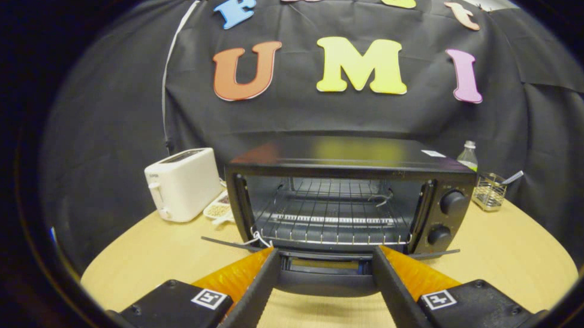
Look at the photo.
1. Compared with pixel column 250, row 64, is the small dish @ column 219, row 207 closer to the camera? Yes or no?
yes
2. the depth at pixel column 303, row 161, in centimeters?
21.9 centimeters
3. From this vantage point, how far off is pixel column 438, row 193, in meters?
0.170 meters
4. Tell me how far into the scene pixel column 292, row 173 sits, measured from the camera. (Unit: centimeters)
20.9 centimeters
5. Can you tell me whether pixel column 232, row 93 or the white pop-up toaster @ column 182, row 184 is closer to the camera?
the white pop-up toaster @ column 182, row 184
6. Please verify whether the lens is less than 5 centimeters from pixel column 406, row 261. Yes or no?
no
